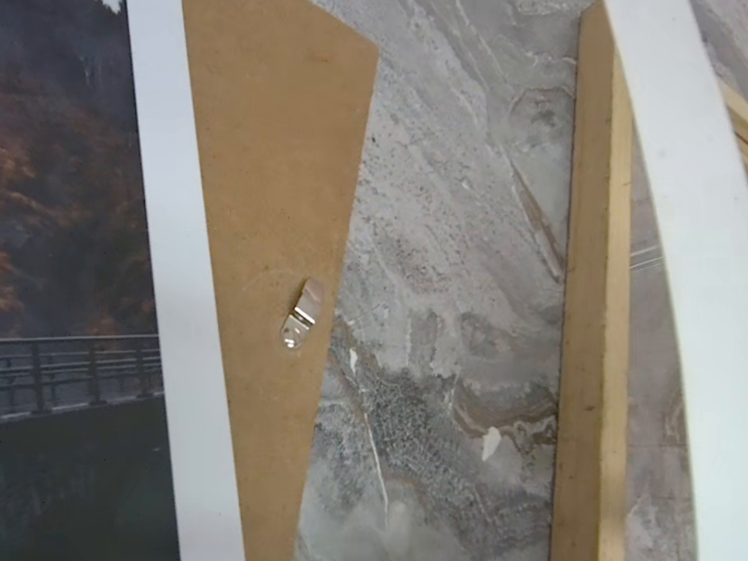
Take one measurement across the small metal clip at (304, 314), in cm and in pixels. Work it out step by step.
Actual size ≈ 2.2 cm
Edges: (287, 347), (320, 284)
Apparent size = sqrt((320 - 287)^2 + (347 - 284)^2) = 71 px
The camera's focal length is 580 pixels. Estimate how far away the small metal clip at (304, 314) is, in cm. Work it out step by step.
Distance = focal length * actual size / apparent size = 580 * 2.2 / 71 = 18.0 cm
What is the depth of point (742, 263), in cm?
13.1
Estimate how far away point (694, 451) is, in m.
0.12
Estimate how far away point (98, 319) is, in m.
0.15
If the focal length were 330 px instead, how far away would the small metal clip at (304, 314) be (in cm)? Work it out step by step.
Distance = focal length * actual size / apparent size = 330 * 2.2 / 71 = 10.2 cm
